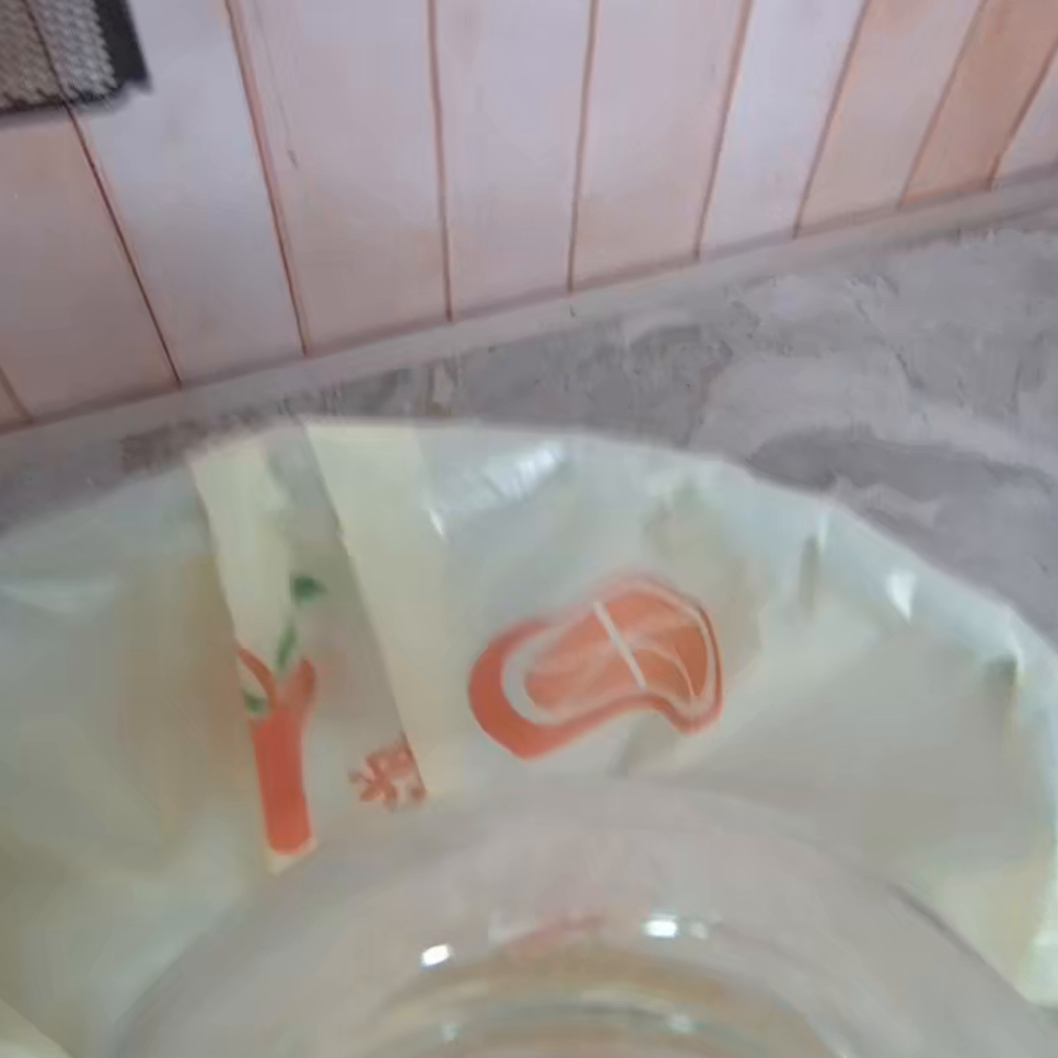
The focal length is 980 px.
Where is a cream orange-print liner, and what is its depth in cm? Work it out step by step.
Pixel: (604, 658)
Edge pixels: (468, 685), (716, 645)
Size in the image = √((716 - 468)² + (685 - 645)²) = 251 px
Actual size ≈ 4.5 cm
Distance from the camera = focal length · actual size / size in the image = 980 · 4.5 / 251 = 17.6 cm
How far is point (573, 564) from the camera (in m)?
0.164
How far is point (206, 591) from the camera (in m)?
0.151
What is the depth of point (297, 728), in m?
0.172
